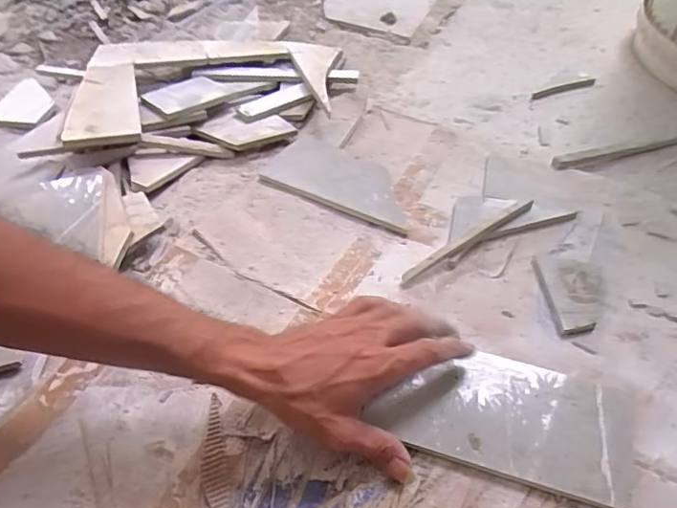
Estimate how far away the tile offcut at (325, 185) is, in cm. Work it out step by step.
Endpoints: (262, 169), (408, 225)
Real size ≈ 18.2 cm
Size in pixels = √((408 − 262)² + (225 − 169)²) = 156 px
Focal length ≈ 550 px
Depth = focal length × real size ÷ size in pixels = 550 × 18.2 ÷ 156 = 64.2 cm
